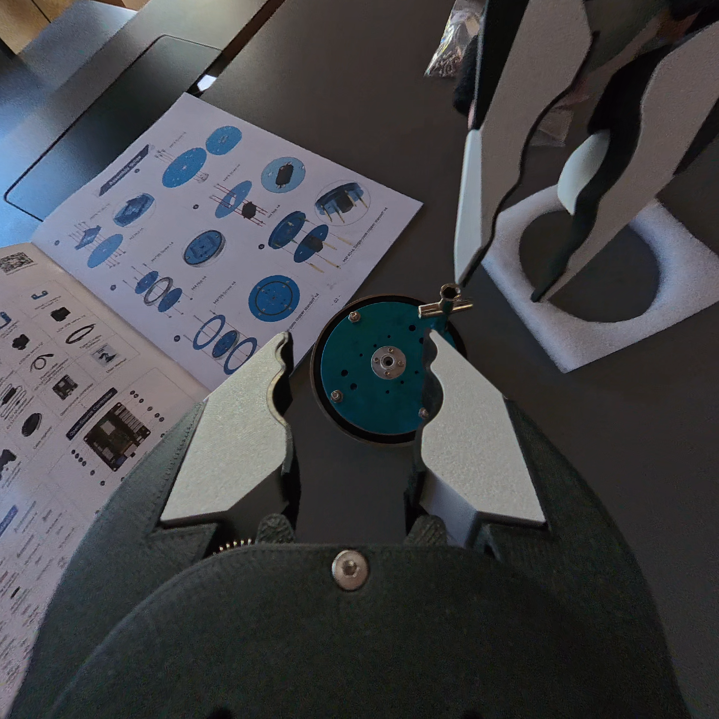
Is the small silver cross-shaped socket wrench seen at 445,305 or is the round blue disc seen at 365,385 the farther one from the camera?
a) the small silver cross-shaped socket wrench
b) the round blue disc
-> b
What's the as-the-crow-flies distance from the small silver cross-shaped socket wrench seen at 445,305 to the round blue disc seen at 365,385?
a) 237 millimetres
b) 65 millimetres
c) 34 millimetres
d) 124 millimetres
-> b
How far apart, point to point, are the point at 41,124 and the point at 667,609?
a) 1694 millimetres
b) 651 millimetres
c) 2733 millimetres
d) 1050 millimetres
-> b
Figure out whether the point at 667,609 or the point at 41,124 is nearer the camera.
a) the point at 41,124
b) the point at 667,609
-> b
checking depth order, the point at 662,289 or the point at 448,357 nearer the camera?
a) the point at 662,289
b) the point at 448,357
-> b
Which is nearer to the camera, would you say: the point at 121,33 or the point at 18,60?
a) the point at 121,33
b) the point at 18,60
-> a
What depth does the camera see the point at 480,121 at?
a) 63 millimetres
b) 34 millimetres
c) 213 millimetres
d) 116 millimetres
-> d
I'm wondering how far the point at 121,33 is from the point at 662,289.
a) 325 millimetres
b) 610 millimetres
-> b
